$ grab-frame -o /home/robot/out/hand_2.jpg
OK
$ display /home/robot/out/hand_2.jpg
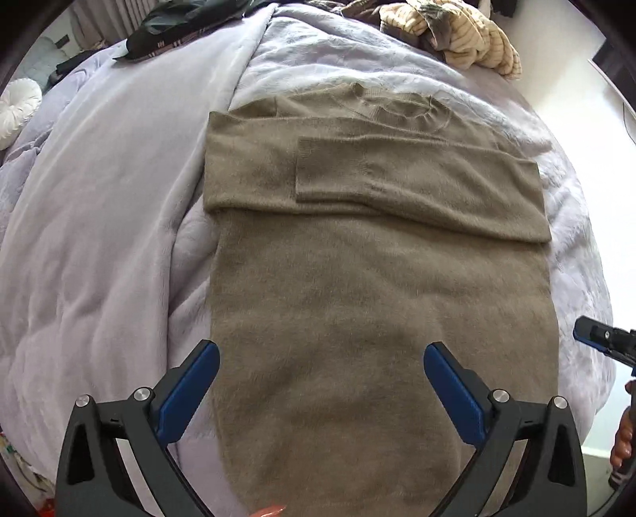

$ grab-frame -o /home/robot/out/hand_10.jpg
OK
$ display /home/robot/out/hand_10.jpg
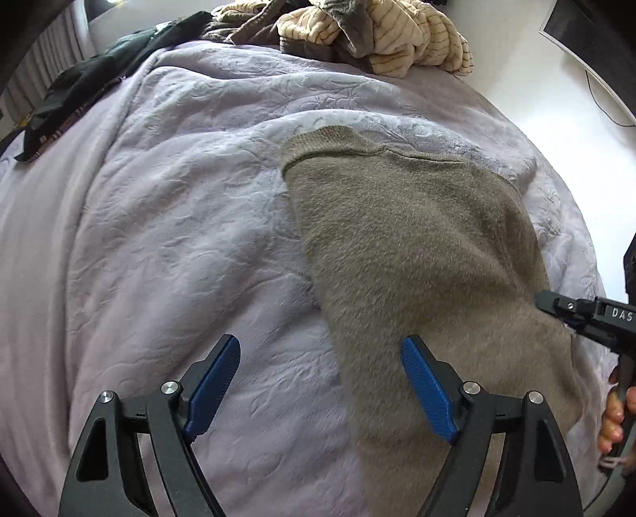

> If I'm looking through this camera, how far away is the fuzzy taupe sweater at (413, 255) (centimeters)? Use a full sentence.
The distance between the lens and the fuzzy taupe sweater at (413, 255) is 13.4 centimetres.
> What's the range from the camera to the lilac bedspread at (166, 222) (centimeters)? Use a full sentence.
Along the camera's viewing axis, the lilac bedspread at (166, 222) is 17.2 centimetres out.
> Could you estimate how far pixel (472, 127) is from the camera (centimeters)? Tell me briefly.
The z-distance from the camera to pixel (472, 127) is 25.5 centimetres.
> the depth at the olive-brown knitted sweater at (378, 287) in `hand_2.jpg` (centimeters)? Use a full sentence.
The camera sees the olive-brown knitted sweater at (378, 287) in `hand_2.jpg` at a depth of 22.2 centimetres.
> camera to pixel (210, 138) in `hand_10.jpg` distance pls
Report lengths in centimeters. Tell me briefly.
Pixel (210, 138) in `hand_10.jpg` is at a depth of 21.3 centimetres.
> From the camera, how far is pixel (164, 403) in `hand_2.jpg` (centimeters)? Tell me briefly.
The camera is separated from pixel (164, 403) in `hand_2.jpg` by 6.2 centimetres.
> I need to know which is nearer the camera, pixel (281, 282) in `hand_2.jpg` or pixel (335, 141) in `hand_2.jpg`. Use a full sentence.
Pixel (281, 282) in `hand_2.jpg` and pixel (335, 141) in `hand_2.jpg` differ in depth, and the closer of them is pixel (281, 282) in `hand_2.jpg`.
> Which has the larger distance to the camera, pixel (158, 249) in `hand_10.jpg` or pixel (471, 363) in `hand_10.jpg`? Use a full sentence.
Out of pixel (158, 249) in `hand_10.jpg` and pixel (471, 363) in `hand_10.jpg`, the one further from the camera is pixel (158, 249) in `hand_10.jpg`.
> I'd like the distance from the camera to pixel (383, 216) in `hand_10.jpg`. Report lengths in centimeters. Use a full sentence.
The z-distance from the camera to pixel (383, 216) in `hand_10.jpg` is 14.7 centimetres.
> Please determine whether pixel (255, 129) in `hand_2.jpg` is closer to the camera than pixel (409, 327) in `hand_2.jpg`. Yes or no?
No.
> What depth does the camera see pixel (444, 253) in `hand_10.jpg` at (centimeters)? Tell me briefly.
The depth at pixel (444, 253) in `hand_10.jpg` is 13.6 centimetres.
